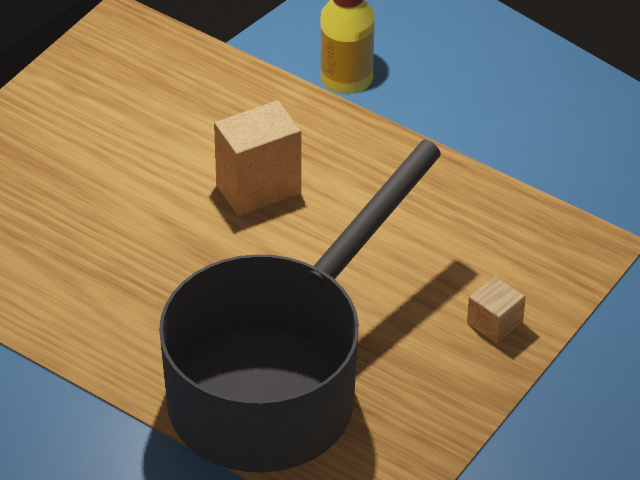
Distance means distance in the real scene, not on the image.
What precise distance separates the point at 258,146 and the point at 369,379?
24.8cm

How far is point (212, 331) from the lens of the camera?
212.9 centimetres

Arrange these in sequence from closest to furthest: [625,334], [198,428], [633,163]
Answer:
1. [198,428]
2. [625,334]
3. [633,163]

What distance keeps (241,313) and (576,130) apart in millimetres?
420

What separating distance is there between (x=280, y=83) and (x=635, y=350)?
0.477 metres

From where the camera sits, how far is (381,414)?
2.082 meters

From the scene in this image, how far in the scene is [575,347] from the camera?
213.9 centimetres

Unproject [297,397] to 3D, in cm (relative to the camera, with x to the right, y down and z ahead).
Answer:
(-1.9, 13.0, 197.1)

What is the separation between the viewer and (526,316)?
2163 millimetres

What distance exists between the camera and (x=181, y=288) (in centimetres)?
205.7

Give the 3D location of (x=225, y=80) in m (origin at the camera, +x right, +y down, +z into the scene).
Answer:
(-0.095, -0.160, 2.380)

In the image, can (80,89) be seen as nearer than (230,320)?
No

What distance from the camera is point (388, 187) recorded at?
2.115 metres

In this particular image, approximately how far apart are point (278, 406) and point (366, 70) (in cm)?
49.9

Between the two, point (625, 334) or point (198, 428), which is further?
point (625, 334)

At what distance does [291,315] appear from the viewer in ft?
6.978

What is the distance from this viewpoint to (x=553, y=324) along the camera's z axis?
215.6 cm

